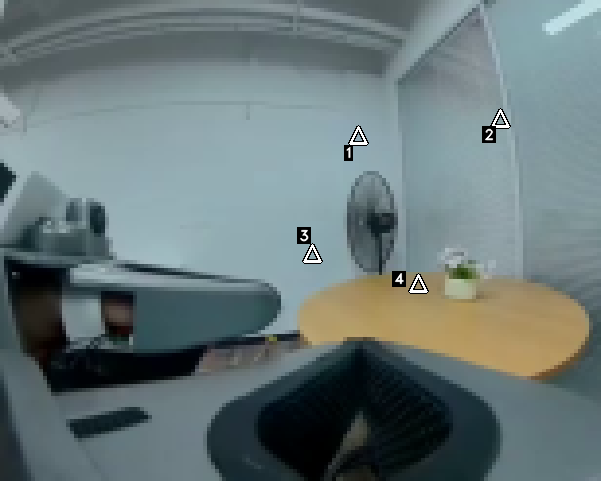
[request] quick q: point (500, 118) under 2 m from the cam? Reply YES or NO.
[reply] YES.
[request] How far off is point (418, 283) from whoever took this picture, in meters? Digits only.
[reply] 1.03
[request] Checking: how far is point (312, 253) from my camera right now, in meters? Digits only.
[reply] 2.16
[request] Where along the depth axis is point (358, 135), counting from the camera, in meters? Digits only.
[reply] 2.11
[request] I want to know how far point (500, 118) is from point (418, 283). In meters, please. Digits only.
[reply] 1.00
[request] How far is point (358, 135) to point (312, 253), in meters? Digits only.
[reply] 1.20
